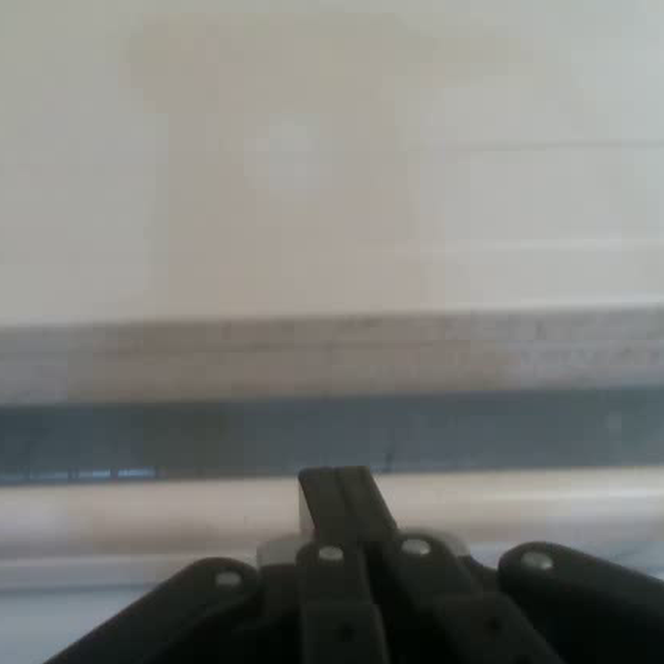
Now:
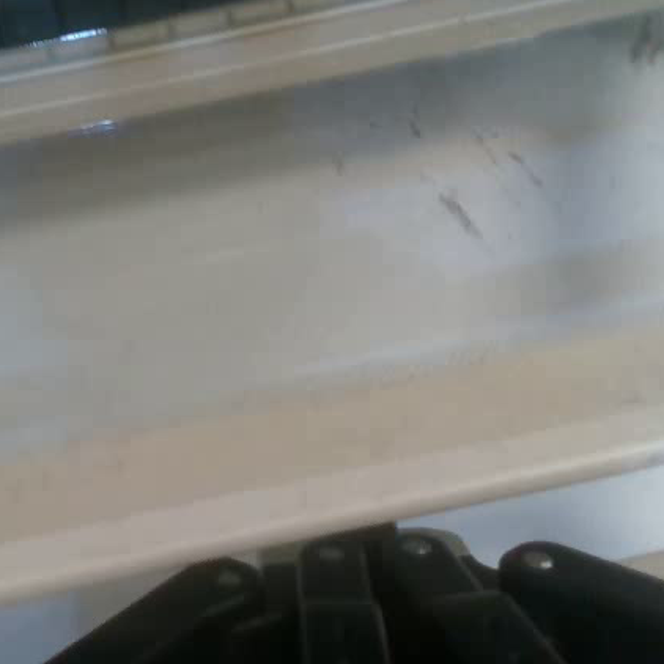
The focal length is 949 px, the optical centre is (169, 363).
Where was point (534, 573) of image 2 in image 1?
on the gripper
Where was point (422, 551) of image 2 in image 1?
on the gripper
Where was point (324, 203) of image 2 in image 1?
out of view
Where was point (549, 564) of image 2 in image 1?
on the gripper
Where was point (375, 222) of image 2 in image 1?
out of view
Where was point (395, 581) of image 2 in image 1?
on the gripper
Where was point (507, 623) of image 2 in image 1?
on the gripper
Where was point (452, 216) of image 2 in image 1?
out of view
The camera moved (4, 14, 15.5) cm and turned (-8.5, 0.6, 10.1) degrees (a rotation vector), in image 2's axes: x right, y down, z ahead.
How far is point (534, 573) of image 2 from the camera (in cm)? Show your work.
Same point in image 1: it moves with the camera, so can't triangulate
Depth ≈ 13.4 cm
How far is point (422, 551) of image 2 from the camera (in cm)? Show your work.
Same point in image 1: it moves with the camera, so can't triangulate
Depth ≈ 13.8 cm
